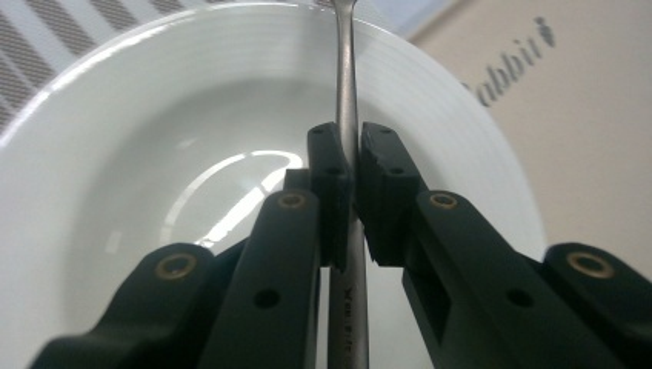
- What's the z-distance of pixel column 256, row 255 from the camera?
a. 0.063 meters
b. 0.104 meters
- a.
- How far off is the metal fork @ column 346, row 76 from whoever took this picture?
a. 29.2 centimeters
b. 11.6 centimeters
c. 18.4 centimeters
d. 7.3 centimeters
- b.
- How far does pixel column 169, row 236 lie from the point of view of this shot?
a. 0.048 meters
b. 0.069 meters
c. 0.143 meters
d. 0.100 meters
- c.
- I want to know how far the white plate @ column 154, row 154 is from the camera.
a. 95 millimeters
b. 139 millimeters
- b.
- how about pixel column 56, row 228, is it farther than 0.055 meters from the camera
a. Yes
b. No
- a.
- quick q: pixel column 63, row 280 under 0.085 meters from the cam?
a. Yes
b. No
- b.
